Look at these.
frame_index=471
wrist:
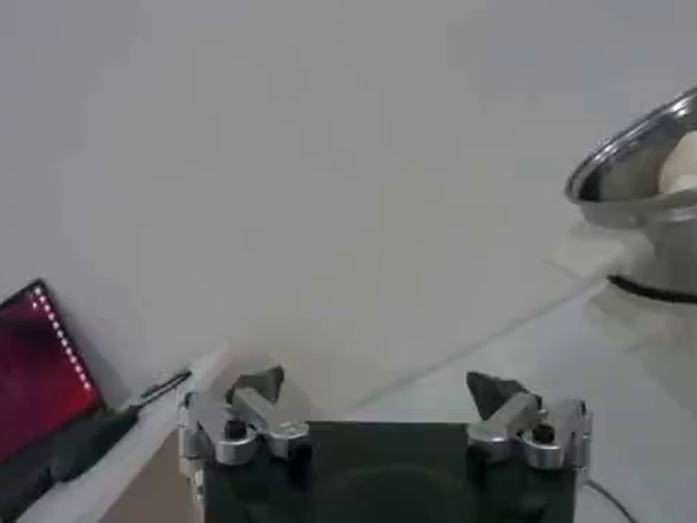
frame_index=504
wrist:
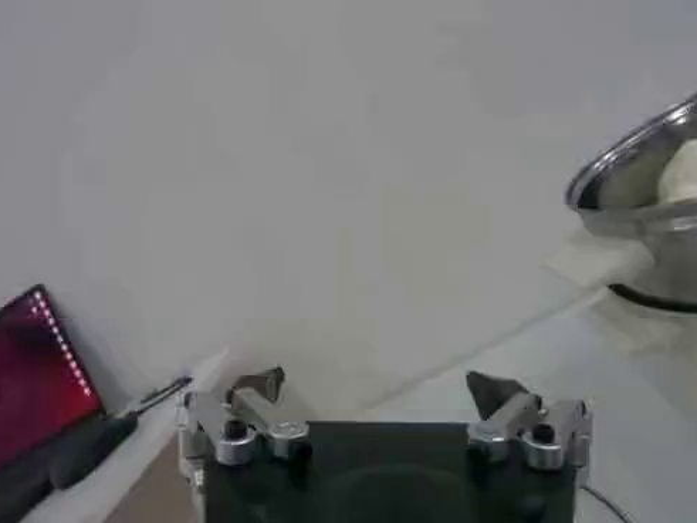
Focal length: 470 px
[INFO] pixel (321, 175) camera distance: 703 mm.
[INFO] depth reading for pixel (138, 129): 733 mm.
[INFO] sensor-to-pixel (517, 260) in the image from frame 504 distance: 685 mm.
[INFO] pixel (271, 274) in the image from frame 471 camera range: 754 mm.
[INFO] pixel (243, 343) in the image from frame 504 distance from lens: 788 mm.
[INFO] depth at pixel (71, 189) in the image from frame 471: 776 mm.
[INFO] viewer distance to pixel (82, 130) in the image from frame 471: 749 mm.
